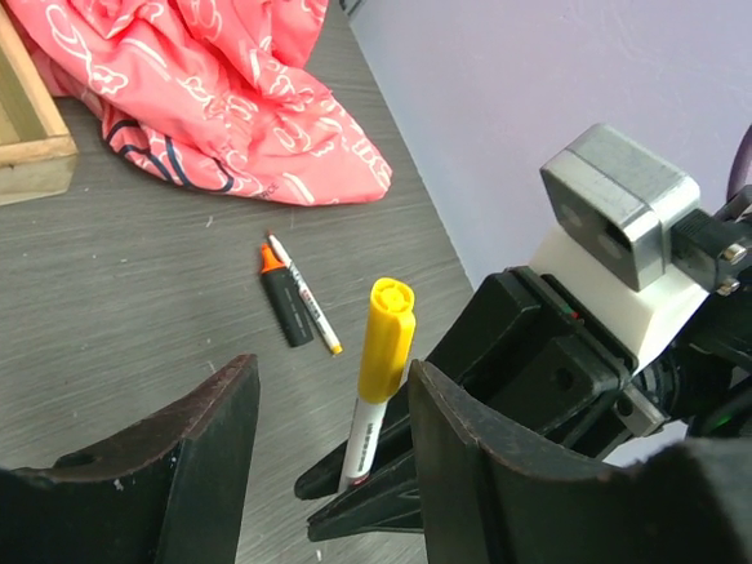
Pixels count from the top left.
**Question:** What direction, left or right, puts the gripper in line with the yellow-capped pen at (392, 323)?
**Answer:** right

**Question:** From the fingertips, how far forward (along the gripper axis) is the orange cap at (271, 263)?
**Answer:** ~24.5 centimeters

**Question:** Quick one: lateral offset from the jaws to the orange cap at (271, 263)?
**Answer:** left: 6.1 centimeters

